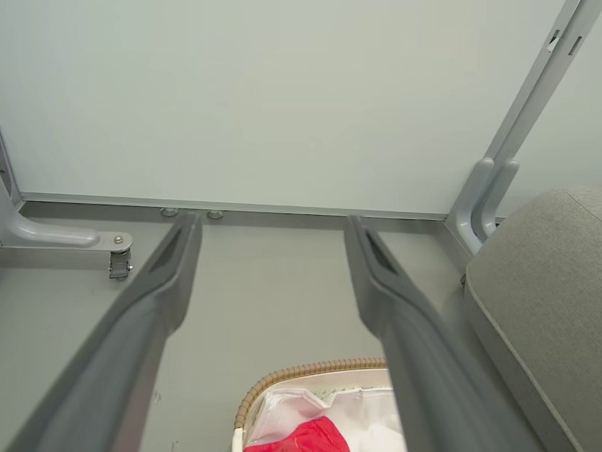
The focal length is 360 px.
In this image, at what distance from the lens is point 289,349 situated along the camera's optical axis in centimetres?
61.6

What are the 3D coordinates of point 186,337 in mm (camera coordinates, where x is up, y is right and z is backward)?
(-185, -189, -585)

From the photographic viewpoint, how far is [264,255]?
0.77m

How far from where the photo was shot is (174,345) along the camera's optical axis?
1.867ft

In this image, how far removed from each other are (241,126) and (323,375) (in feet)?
1.43

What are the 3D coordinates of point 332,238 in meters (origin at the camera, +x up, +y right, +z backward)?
(-0.028, 0.074, -0.861)

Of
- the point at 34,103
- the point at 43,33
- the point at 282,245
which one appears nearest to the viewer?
the point at 43,33

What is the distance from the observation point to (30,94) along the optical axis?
0.53m

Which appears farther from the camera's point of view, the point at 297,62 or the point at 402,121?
the point at 402,121

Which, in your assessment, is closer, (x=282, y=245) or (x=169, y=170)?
(x=169, y=170)

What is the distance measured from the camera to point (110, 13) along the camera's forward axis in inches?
18.99

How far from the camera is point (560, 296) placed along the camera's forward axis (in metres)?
0.50

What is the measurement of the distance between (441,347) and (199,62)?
0.60 m

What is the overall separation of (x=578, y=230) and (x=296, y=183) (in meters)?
0.46

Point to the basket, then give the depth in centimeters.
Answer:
[299, 375], 42.5 centimeters

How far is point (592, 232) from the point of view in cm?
49.1

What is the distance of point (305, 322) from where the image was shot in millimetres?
665

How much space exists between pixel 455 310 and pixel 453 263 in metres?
0.15
